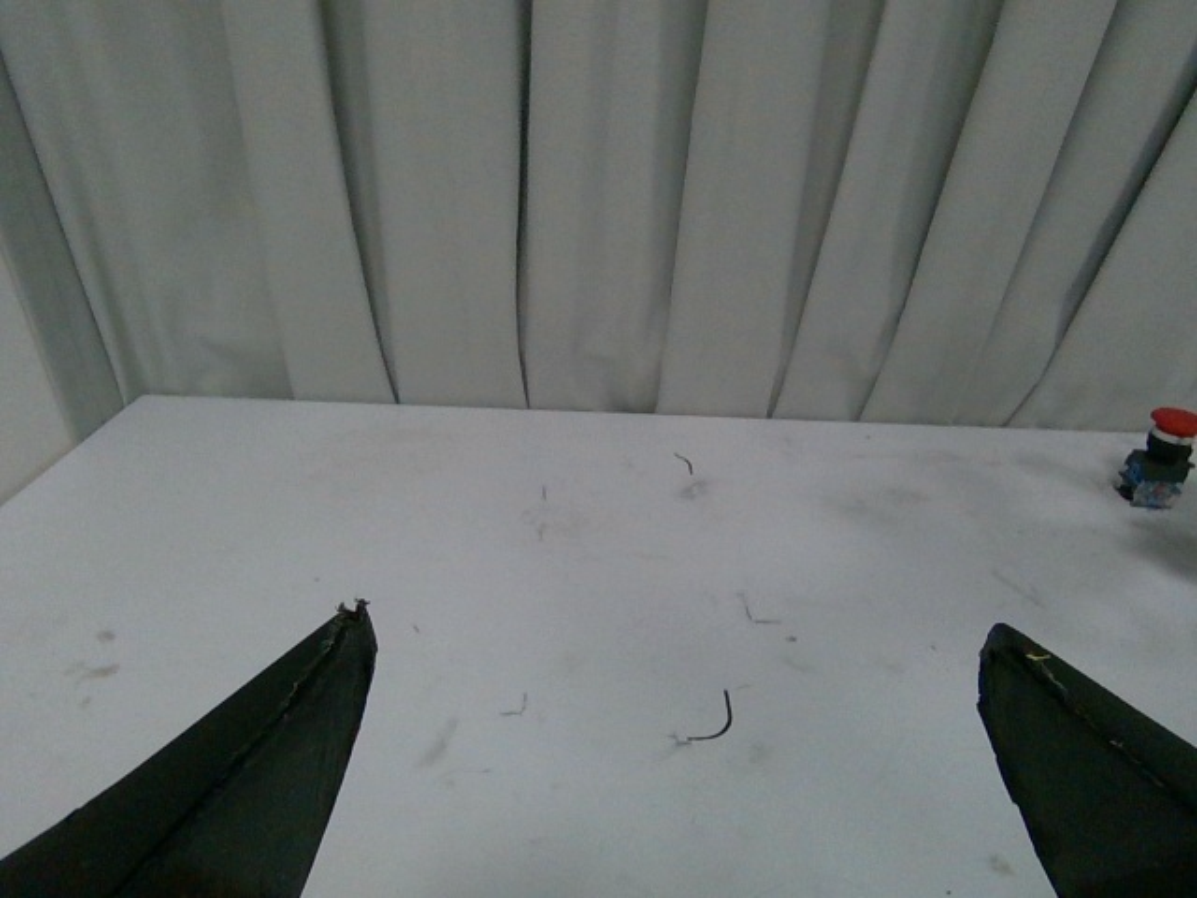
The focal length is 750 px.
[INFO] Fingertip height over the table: 25.6 cm
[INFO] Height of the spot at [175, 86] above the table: 27.1 cm
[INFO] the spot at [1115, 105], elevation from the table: 28.3 cm
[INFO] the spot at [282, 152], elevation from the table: 23.0 cm
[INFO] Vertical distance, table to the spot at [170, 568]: 0.0 cm
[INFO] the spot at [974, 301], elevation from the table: 13.5 cm
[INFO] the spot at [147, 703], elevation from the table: 0.0 cm
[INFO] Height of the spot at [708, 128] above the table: 25.7 cm
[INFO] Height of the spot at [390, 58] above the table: 29.4 cm
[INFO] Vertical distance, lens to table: 32.6 cm
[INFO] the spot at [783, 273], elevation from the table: 15.0 cm
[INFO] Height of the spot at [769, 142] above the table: 24.9 cm
